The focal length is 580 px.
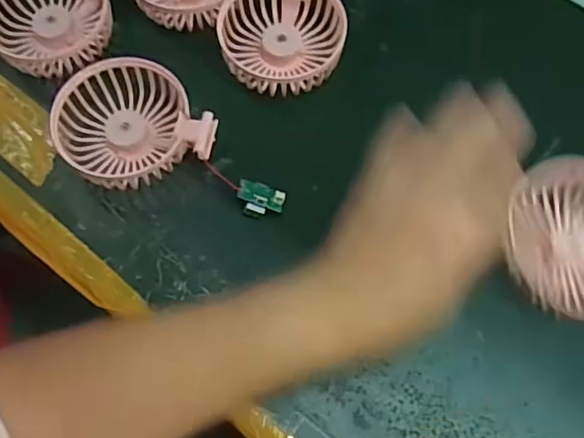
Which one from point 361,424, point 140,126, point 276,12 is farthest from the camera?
point 276,12

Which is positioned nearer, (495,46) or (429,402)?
(429,402)

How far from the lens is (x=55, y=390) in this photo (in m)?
0.326

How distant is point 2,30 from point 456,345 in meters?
0.388

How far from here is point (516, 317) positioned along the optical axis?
1.203 feet

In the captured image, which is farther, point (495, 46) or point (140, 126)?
point (495, 46)

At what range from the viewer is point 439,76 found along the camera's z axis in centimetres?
44.2

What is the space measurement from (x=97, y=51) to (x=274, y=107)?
0.134 meters

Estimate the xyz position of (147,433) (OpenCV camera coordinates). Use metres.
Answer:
(-0.083, 0.123, 0.326)

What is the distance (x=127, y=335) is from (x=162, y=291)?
0.115 ft

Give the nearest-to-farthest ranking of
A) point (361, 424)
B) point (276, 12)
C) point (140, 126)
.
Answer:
point (361, 424) < point (140, 126) < point (276, 12)

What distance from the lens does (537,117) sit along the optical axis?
426 mm

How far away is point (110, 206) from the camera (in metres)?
0.391

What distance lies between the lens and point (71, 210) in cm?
39.0

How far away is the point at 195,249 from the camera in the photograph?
0.381m

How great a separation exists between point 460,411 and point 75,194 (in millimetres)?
286

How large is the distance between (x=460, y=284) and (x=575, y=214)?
0.391ft

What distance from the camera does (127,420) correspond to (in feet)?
1.081

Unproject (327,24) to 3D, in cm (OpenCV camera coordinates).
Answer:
(2.6, -14.3, 43.7)

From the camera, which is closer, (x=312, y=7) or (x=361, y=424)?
(x=361, y=424)

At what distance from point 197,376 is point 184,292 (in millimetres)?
58

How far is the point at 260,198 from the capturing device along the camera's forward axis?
37.9 centimetres

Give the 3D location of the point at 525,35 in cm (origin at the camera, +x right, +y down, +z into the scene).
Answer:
(17.6, -13.8, 45.1)
